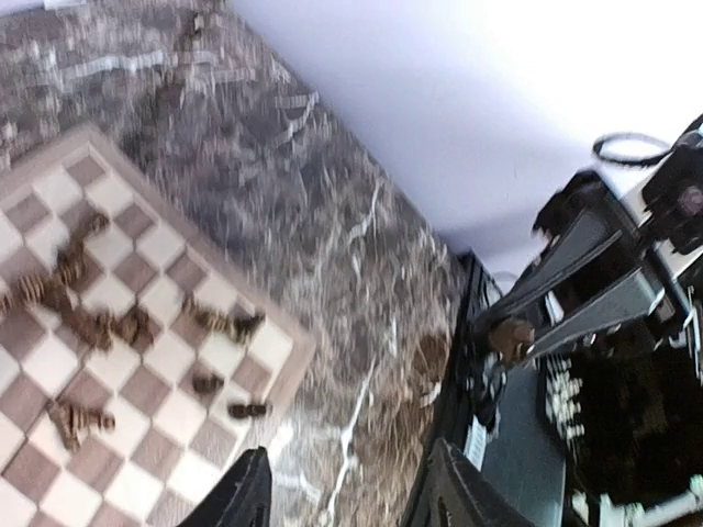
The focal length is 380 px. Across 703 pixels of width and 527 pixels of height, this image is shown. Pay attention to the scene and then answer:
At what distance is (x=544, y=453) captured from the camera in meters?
0.61

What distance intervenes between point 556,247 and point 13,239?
320mm

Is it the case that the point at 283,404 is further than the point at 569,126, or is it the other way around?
the point at 569,126

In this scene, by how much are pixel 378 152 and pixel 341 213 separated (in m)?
0.25

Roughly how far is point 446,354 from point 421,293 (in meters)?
0.10

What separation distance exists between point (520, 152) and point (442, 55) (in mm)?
211

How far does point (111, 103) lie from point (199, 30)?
0.745ft

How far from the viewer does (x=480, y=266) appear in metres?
0.73

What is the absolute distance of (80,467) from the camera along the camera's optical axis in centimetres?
16.4

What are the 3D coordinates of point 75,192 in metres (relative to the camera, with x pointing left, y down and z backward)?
(0.200, -0.054, -0.230)

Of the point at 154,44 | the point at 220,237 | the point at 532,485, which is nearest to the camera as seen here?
the point at 220,237

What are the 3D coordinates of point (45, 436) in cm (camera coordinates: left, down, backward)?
(17.4, 10.0, -15.7)

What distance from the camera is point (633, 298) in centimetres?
13.8

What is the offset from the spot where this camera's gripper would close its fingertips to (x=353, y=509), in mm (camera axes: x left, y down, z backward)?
(-8, 177, -213)

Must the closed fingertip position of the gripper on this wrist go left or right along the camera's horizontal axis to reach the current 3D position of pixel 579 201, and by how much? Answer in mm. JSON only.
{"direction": "right", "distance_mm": 119}

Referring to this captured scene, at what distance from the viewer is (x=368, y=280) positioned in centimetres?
46.5

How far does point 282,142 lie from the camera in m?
0.46

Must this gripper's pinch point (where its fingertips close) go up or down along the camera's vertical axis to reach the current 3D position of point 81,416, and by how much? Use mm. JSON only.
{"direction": "down", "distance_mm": 37}

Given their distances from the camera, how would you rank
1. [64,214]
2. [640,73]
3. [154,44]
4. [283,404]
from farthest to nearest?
[640,73] > [154,44] > [283,404] > [64,214]

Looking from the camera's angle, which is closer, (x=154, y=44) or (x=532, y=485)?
(x=154, y=44)

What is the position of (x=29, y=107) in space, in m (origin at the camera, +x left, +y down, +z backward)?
(0.284, -0.144, -0.239)

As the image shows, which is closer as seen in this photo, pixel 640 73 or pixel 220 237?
pixel 220 237

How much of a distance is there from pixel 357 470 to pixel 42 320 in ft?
0.98

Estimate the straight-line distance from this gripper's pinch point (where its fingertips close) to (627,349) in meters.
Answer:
0.17

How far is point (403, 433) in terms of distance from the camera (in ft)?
1.29

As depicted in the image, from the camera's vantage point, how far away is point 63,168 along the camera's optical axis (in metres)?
0.23

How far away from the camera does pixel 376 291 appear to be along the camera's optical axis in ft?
1.53
